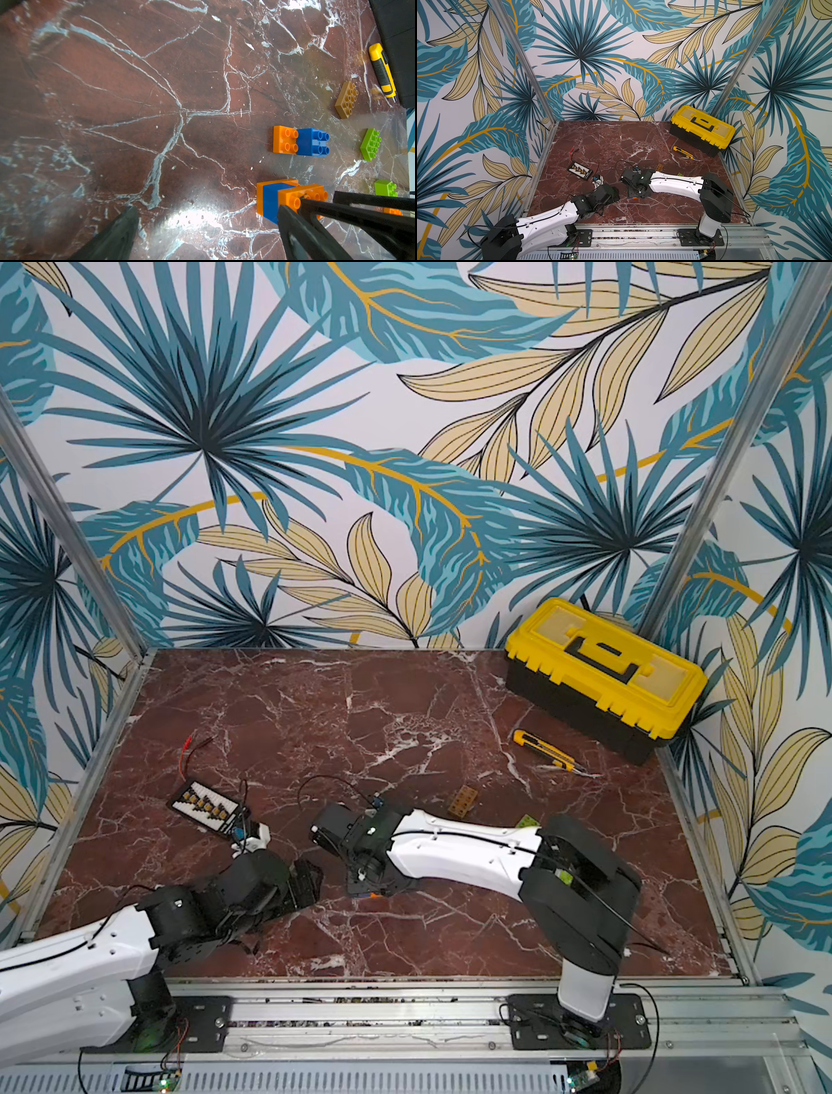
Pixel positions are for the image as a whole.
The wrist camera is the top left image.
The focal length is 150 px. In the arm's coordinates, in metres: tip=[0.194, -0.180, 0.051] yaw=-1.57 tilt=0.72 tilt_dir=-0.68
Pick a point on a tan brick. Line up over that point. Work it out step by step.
Tan brick: at (347, 100)
Going straight down, the gripper lands at: (185, 192)
Offset right in the picture ≈ 0.298 m
Offset up in the picture ≈ 0.111 m
Picture right, in the arm's axes = (cos(yaw), sin(yaw)) = (cos(-1.57), sin(-1.57)) = (0.001, -1.000)
Picture up, in the arm's axes = (-sin(yaw), cos(yaw)) = (1.000, 0.001)
Move = offset right · picture right + offset up · picture up = 0.298 · (0.001, -1.000) + 0.111 · (1.000, 0.001) = (0.111, -0.298) m
Target = tip + move = (0.194, -0.180) + (0.111, -0.298) = (0.305, -0.478) m
Length of the move = √(0.111² + (-0.298)²) = 0.318 m
Lined up already (within 0.02 m)? 0.318 ≥ 0.02, so no
